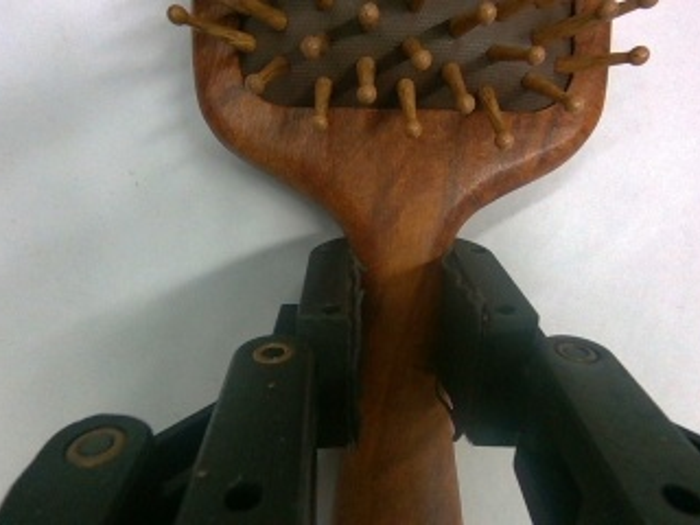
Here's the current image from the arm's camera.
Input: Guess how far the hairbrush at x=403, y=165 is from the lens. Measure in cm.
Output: approx. 8.1 cm
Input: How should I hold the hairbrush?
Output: Firmly, by its handle
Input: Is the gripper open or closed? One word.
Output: Closed
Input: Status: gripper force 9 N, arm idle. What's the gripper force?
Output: The gripper force is 9 N.
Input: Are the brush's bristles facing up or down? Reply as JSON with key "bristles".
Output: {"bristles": "up"}
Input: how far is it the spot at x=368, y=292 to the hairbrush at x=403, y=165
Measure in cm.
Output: approx. 2.3 cm
